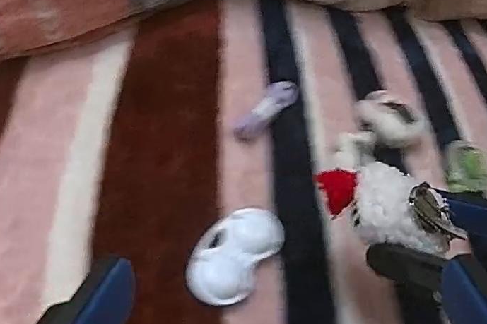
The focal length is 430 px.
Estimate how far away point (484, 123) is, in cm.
36.4
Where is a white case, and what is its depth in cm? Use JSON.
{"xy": [235, 257], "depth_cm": 22.1}
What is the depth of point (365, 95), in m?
0.35
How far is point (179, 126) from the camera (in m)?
0.28
